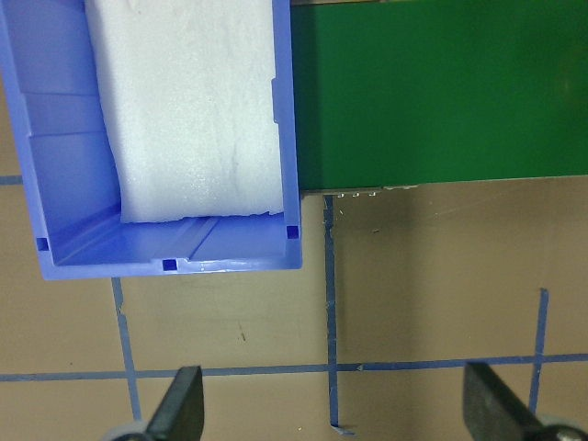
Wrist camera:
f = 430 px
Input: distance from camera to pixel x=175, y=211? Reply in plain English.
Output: It's roughly 422 mm from the lens.
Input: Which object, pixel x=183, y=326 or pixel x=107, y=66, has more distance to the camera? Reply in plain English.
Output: My answer is pixel x=183, y=326.
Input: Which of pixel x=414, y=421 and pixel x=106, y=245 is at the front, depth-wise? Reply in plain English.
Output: Pixel x=106, y=245.
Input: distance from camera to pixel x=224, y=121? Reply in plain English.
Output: Roughly 399 mm.
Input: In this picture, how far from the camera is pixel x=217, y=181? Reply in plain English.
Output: 414 mm.
